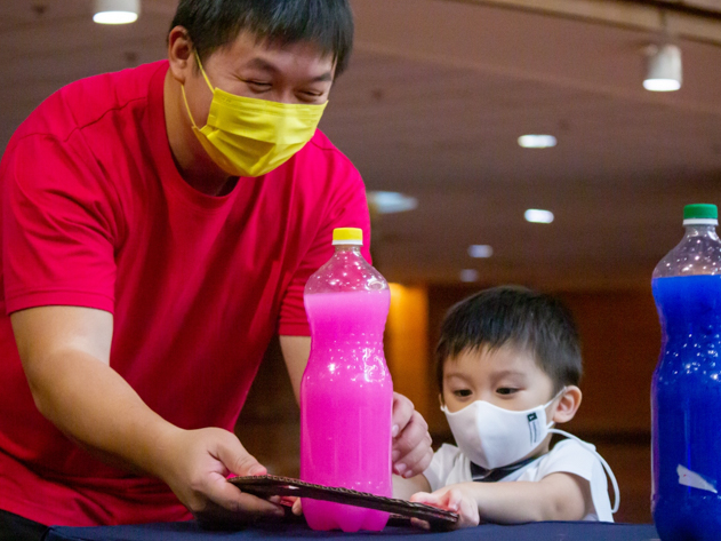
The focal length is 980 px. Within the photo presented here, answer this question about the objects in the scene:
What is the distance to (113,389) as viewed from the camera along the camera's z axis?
1086 mm

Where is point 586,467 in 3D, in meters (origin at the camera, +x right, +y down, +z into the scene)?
(0.38, 0.33, 1.66)

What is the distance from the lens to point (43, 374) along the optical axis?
112cm

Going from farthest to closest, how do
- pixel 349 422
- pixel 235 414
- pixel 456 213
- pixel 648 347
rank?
1. pixel 648 347
2. pixel 456 213
3. pixel 235 414
4. pixel 349 422

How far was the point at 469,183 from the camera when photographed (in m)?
10.1

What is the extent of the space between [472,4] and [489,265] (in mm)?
12966

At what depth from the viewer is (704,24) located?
17.6 ft

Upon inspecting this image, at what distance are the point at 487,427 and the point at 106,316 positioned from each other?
752 millimetres

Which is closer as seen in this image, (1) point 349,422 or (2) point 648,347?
(1) point 349,422

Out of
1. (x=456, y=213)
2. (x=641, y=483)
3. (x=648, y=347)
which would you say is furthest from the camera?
(x=648, y=347)

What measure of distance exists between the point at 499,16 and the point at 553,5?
0.94 ft

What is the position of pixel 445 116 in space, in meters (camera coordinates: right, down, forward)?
(0.64, -1.16, 7.41)

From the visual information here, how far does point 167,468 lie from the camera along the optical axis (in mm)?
1014

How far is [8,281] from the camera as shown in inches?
46.9

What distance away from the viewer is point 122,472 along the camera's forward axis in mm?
1382

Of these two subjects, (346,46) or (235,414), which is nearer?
(346,46)

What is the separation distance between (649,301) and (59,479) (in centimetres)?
1868

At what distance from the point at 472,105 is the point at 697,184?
407cm

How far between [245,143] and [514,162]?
8.07m

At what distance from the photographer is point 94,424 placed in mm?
1079

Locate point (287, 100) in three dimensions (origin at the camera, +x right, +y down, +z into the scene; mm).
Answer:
(-97, -225, 1294)

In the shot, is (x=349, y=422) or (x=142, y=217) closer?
(x=349, y=422)

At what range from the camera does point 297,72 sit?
1.23 meters
